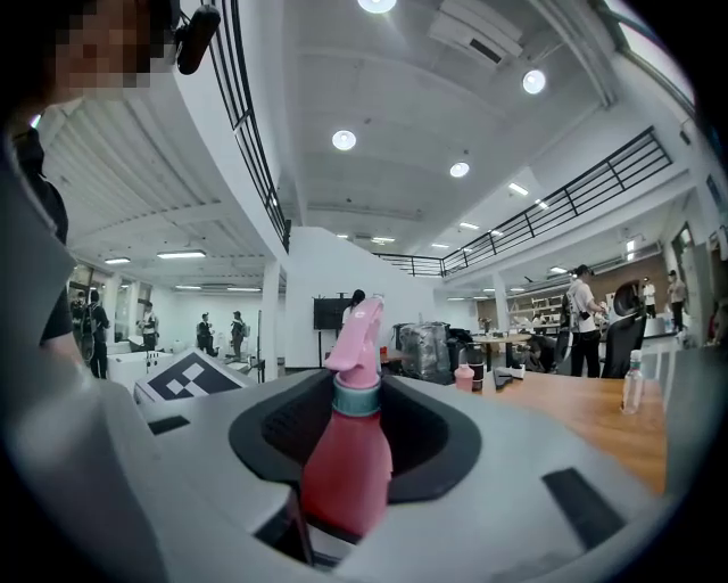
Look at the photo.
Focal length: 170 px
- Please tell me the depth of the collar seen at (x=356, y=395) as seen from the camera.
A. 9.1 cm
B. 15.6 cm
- A. 9.1 cm
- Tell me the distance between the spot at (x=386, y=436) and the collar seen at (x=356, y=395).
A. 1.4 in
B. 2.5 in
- A. 1.4 in
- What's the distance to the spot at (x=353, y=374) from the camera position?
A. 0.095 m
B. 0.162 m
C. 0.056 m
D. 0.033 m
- A. 0.095 m
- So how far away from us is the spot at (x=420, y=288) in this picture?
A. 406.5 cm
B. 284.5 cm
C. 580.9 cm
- A. 406.5 cm
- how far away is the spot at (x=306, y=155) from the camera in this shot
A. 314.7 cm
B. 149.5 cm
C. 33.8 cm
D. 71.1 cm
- A. 314.7 cm
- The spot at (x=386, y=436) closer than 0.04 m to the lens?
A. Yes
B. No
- B. No
